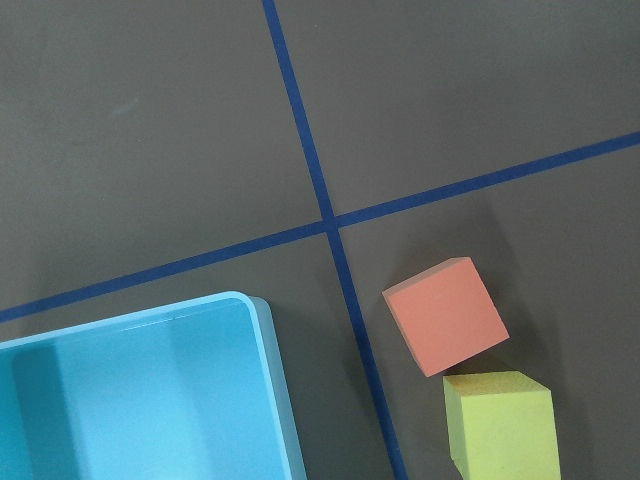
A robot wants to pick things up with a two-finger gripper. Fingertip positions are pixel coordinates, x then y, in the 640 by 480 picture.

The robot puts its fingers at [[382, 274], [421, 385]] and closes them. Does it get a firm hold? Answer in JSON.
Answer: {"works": true}

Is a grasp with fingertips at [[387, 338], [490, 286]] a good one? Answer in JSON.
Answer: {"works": true}

